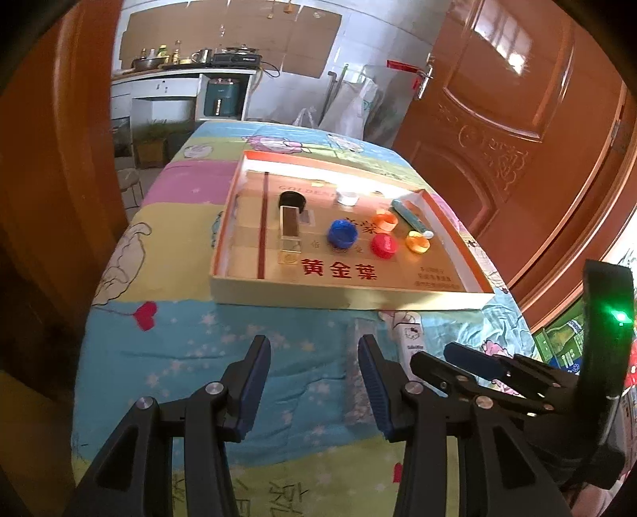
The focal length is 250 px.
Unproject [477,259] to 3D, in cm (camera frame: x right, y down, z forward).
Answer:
(26.9, -3.1, 34.4)

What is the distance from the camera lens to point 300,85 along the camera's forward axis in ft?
4.95

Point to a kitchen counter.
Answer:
(187, 76)

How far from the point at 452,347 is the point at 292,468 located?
153mm

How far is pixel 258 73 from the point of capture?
1.33 meters

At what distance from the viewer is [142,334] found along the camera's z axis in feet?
0.46

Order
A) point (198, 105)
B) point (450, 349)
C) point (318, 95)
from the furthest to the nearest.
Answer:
point (318, 95), point (198, 105), point (450, 349)

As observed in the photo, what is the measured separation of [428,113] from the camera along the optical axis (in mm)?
757

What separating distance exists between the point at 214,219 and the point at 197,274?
0.07m

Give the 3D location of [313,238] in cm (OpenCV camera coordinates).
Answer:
(-0.3, -4.1, 24.8)

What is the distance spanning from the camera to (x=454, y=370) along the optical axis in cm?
13.2

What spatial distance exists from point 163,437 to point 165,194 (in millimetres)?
274

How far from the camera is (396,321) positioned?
0.689 feet

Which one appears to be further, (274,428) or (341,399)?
(341,399)

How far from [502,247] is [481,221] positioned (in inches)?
4.36

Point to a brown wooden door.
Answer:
(518, 119)

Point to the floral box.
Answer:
(356,370)

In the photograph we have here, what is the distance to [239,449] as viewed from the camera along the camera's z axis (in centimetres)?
11.6

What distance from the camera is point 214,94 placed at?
3.849ft
